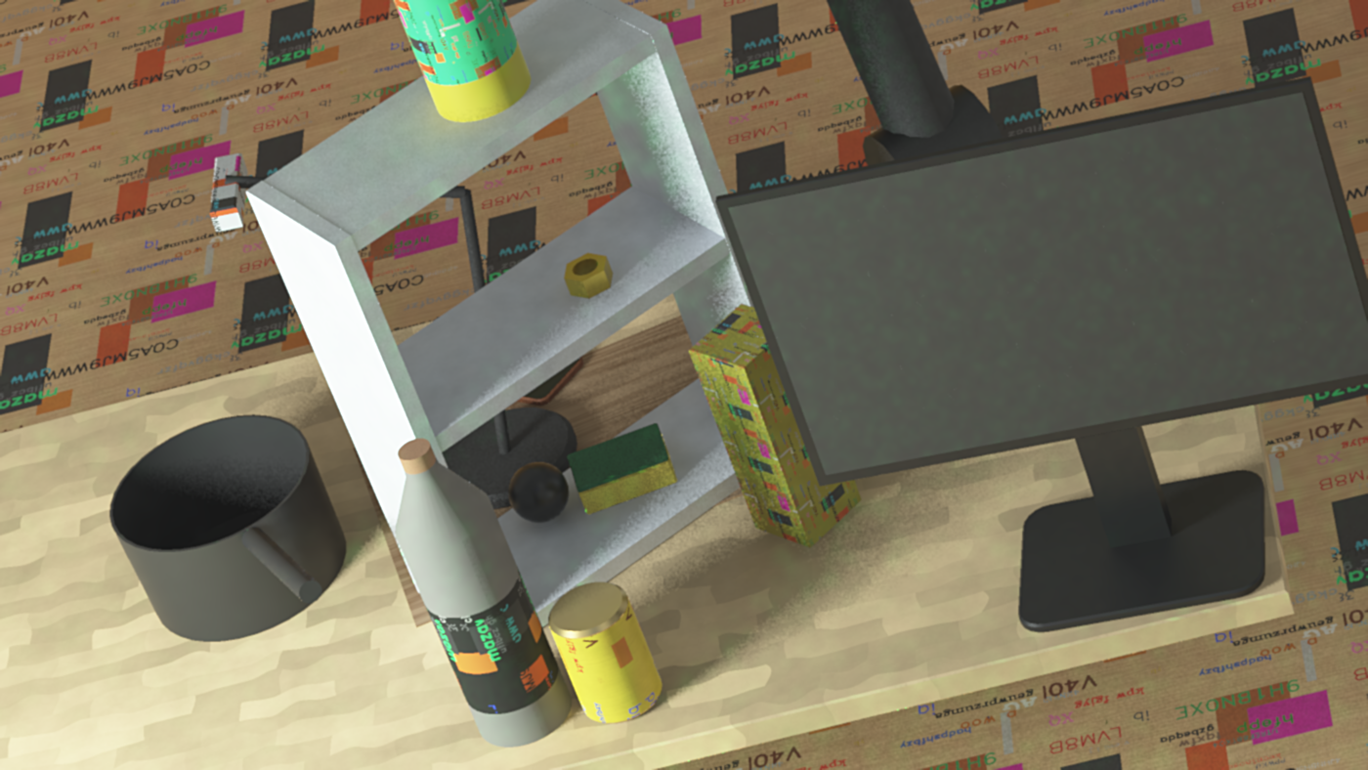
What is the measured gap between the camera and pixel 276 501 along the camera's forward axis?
199.56 inches

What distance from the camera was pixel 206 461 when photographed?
5042mm

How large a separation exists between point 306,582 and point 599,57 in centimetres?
54.4

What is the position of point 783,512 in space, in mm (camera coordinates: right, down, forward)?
(90, 116, 4768)

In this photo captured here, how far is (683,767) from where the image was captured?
5.58 metres

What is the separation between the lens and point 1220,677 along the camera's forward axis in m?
5.43

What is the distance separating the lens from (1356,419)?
5701mm

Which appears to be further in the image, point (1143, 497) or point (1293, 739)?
point (1293, 739)

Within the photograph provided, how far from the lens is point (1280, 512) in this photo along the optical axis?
5.61 metres

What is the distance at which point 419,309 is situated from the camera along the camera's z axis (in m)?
6.43

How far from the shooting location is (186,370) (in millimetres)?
6475

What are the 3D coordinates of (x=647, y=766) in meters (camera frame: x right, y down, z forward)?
(-0.032, 0.337, 4.632)

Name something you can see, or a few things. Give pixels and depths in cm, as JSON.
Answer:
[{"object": "pot", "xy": [229, 528], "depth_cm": 506.9}, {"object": "ball", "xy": [538, 491], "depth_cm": 485.7}]

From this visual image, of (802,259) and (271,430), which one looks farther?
(271,430)

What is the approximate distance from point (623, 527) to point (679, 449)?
0.366 ft

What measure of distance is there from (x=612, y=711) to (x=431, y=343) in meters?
0.39

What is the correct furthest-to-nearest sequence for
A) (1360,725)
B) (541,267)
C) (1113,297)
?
(1360,725) → (541,267) → (1113,297)

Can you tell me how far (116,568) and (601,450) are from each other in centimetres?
51.9
